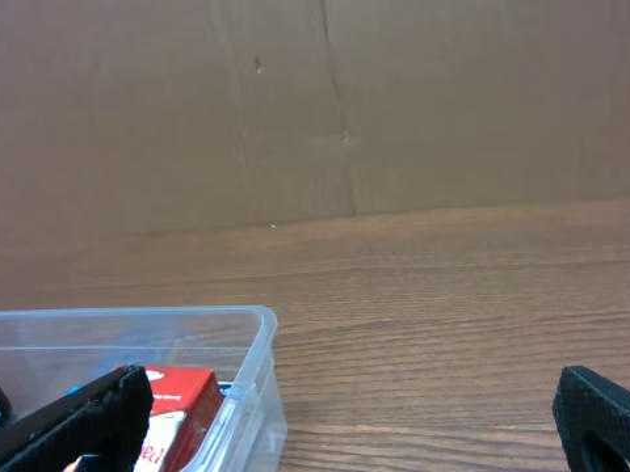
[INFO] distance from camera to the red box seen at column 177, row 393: 10.1 in.
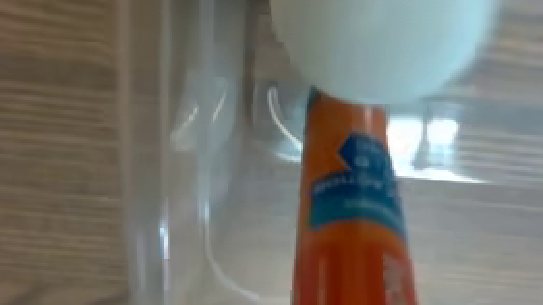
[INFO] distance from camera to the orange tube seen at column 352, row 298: 4.8 in.
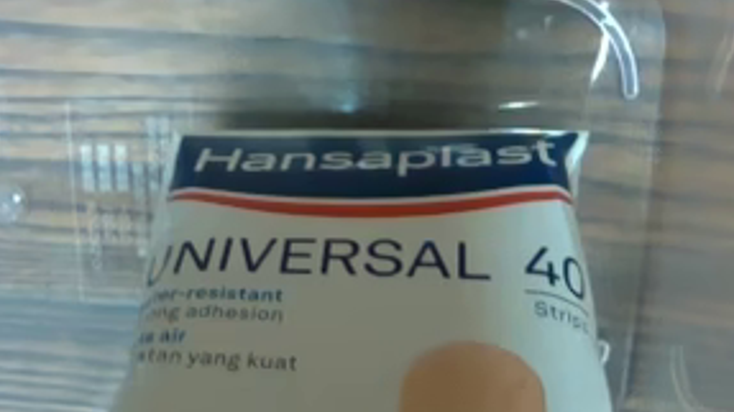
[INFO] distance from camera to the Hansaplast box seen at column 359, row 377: 4.4 in.
